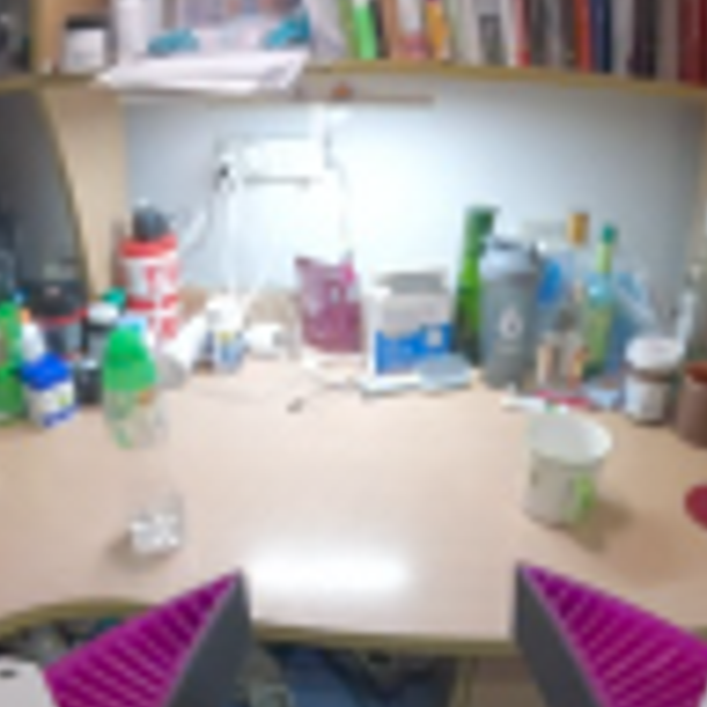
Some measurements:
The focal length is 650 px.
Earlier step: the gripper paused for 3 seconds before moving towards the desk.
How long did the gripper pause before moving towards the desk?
It paused for 3 seconds.
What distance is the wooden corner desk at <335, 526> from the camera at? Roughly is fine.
67 centimetres
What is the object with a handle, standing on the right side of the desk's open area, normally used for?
It is a mug, normally used for holding drinks.
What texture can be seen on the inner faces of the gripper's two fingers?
They have a row of parallel ridges.
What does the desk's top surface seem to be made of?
Wood or wood laminate
